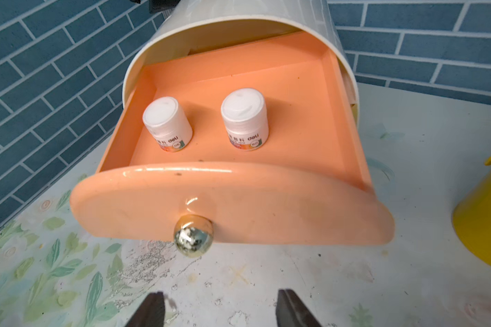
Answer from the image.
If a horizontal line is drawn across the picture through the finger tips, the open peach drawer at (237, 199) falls above it.
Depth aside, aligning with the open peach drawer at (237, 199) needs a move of 0.011 m right and 0.025 m up.
